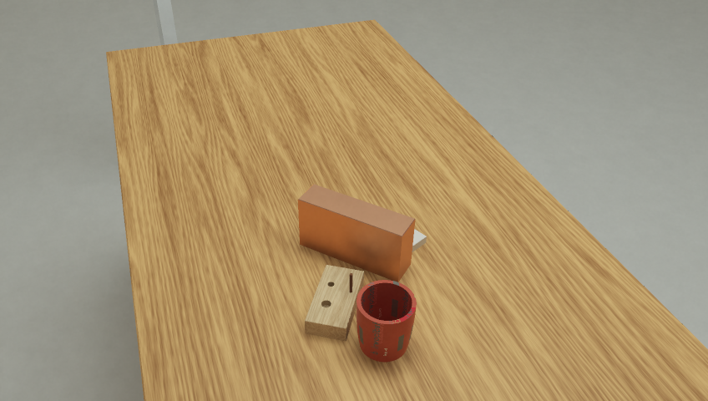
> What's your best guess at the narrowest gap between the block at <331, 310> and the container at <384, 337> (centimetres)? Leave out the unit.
1.2
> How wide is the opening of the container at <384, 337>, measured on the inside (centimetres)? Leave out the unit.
6.0
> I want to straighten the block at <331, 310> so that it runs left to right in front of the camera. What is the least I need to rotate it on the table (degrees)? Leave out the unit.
77
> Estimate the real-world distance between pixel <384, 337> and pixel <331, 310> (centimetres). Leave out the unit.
9.3
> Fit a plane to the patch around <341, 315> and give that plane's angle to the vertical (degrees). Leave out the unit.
90
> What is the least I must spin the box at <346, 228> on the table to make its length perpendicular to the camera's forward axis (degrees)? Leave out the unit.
28
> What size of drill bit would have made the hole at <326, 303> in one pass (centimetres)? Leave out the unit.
1.3
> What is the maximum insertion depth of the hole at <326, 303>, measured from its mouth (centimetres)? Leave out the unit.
0.9
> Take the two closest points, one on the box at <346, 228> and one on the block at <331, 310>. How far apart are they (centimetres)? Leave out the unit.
2.4
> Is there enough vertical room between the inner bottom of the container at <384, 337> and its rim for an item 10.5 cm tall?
No
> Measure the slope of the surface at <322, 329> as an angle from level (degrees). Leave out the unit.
90
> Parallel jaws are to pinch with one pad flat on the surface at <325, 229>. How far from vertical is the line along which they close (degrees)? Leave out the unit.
90
